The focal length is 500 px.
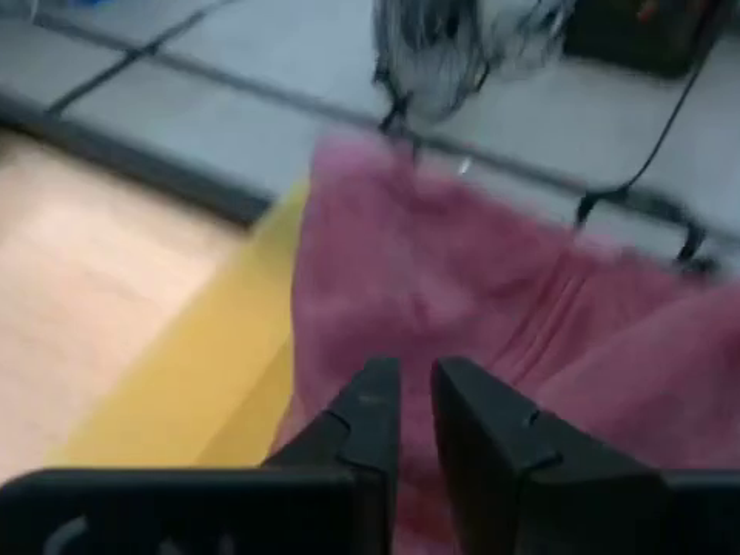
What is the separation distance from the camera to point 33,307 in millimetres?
252

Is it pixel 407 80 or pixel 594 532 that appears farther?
pixel 407 80

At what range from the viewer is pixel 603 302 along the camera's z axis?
16.1 cm

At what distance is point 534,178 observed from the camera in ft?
5.029

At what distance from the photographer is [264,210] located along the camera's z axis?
0.277 m

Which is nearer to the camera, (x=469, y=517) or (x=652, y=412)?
(x=469, y=517)

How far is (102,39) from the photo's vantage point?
2105mm

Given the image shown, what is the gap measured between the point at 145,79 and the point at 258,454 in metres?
2.085

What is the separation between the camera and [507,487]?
6.4 cm

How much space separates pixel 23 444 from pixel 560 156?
5.409 feet

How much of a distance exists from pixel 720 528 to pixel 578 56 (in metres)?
2.265

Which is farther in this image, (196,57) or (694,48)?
(196,57)

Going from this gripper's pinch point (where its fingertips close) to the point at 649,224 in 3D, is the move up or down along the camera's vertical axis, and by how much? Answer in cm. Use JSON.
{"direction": "up", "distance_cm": 15.9}

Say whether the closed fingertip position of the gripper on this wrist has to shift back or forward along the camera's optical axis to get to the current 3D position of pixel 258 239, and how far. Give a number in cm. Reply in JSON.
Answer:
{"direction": "forward", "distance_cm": 10.1}

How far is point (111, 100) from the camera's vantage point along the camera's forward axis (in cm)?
184.2

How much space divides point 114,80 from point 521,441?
7.409ft

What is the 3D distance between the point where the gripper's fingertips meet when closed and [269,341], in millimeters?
132

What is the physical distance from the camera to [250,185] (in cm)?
28.6

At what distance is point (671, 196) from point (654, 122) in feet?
1.198

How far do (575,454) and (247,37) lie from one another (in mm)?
2340

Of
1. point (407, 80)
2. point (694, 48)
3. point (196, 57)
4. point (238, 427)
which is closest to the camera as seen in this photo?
point (238, 427)

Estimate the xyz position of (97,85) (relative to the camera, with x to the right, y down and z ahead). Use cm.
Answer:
(-104.8, -73.8, 190.5)

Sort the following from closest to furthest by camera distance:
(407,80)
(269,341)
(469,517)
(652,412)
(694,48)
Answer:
(469,517) → (652,412) → (269,341) → (407,80) → (694,48)

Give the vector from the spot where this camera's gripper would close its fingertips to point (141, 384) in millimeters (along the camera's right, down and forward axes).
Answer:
(-114, 30, 117)

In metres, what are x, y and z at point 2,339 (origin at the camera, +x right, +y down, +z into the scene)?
(-0.180, 0.031, 0.241)

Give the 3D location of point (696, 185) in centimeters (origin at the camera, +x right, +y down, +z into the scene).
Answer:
(99.8, -28.1, 152.7)

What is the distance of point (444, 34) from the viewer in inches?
61.04
